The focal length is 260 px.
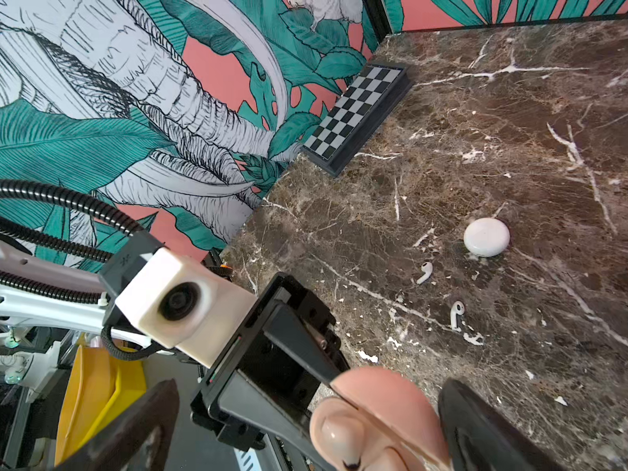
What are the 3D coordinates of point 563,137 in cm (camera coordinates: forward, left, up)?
(36.5, -33.0, 12.2)

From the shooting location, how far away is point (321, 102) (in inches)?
29.20

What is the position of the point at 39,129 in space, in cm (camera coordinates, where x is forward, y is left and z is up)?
(46.3, 49.2, 17.8)

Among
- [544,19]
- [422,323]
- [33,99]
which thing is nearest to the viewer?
[422,323]

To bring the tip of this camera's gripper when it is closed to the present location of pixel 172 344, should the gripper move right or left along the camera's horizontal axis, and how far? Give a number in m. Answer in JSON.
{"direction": "left", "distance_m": 0.062}

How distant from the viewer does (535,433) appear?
259 millimetres

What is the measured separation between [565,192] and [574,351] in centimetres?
17.8

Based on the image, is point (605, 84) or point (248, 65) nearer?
point (605, 84)

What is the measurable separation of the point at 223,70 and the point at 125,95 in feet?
0.663

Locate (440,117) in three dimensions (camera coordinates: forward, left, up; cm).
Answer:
(49.5, -22.9, 20.1)

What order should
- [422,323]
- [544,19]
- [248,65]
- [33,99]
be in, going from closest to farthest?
[422,323] < [33,99] < [544,19] < [248,65]

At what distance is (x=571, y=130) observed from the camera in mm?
363

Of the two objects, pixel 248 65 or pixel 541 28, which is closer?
pixel 541 28

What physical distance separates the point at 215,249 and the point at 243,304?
2.036ft

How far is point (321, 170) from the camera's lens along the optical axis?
0.623m

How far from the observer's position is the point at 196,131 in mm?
602

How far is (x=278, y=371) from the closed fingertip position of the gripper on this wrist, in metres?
0.085

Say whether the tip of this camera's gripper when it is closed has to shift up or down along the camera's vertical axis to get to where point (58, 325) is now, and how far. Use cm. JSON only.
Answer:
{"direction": "down", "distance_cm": 2.9}

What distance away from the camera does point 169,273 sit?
0.112 m

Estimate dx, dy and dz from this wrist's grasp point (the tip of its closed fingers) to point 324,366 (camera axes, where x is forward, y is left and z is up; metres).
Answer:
(0.042, -0.009, -0.010)

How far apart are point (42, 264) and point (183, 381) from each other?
412mm

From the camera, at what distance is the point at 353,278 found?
17.67 inches

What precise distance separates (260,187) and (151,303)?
665 mm

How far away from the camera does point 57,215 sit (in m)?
0.528

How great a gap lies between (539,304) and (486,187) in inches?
6.45

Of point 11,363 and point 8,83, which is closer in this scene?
point 8,83

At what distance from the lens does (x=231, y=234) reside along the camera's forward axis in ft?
2.511
